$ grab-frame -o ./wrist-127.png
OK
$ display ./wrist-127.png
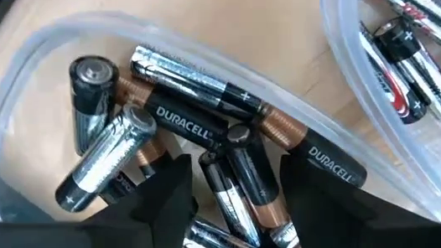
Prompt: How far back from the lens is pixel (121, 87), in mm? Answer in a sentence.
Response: Seen from the camera, pixel (121, 87) lies at a depth of 96 mm.

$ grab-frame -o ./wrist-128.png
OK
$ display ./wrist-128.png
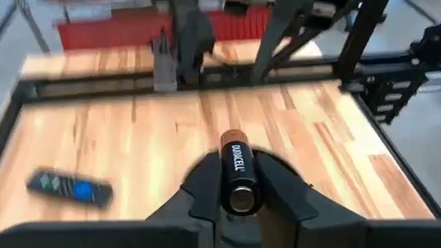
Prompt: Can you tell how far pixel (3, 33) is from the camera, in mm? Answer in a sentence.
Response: Seen from the camera, pixel (3, 33) lies at a depth of 2123 mm.

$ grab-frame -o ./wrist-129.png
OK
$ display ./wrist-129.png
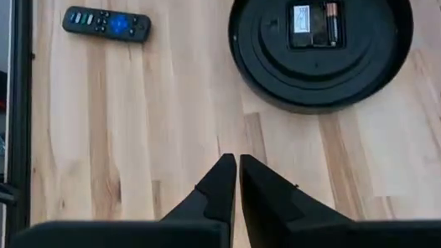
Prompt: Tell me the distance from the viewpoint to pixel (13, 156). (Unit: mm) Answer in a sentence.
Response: The depth of pixel (13, 156) is 388 mm.

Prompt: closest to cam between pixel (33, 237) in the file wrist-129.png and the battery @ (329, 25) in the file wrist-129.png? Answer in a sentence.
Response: Of the battery @ (329, 25) in the file wrist-129.png and pixel (33, 237) in the file wrist-129.png, the one nearer the lens is pixel (33, 237) in the file wrist-129.png.

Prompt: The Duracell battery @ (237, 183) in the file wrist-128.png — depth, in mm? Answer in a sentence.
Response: The Duracell battery @ (237, 183) in the file wrist-128.png appears at a camera distance of 83 mm.

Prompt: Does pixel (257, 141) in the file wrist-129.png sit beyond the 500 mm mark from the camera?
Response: no

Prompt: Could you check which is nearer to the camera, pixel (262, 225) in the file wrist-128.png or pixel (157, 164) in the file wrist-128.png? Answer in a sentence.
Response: Looking at pixel (262, 225) in the file wrist-128.png and pixel (157, 164) in the file wrist-128.png, the camera sits closer to pixel (262, 225) in the file wrist-128.png.

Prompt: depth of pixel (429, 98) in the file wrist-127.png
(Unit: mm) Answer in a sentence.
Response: Seen from the camera, pixel (429, 98) in the file wrist-127.png lies at a depth of 101 mm.

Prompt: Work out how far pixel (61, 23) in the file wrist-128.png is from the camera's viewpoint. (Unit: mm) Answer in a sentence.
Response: The camera is separated from pixel (61, 23) in the file wrist-128.png by 1180 mm.

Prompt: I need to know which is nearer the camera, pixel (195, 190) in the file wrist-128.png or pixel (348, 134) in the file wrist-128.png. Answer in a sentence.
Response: For pixel (195, 190) in the file wrist-128.png versus pixel (348, 134) in the file wrist-128.png, closer to the camera is pixel (195, 190) in the file wrist-128.png.

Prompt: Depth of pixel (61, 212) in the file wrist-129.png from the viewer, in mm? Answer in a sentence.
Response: Relative to the camera, pixel (61, 212) in the file wrist-129.png sits at a depth of 366 mm.

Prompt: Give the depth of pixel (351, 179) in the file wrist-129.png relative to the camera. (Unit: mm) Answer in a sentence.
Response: The camera depth at pixel (351, 179) in the file wrist-129.png is 328 mm.

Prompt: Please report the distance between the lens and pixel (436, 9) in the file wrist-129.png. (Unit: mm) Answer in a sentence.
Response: Pixel (436, 9) in the file wrist-129.png sits 355 mm from the camera.

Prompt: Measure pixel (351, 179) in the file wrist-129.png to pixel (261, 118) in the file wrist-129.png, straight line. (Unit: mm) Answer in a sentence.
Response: The real-world distance between pixel (351, 179) in the file wrist-129.png and pixel (261, 118) in the file wrist-129.png is approximately 130 mm.

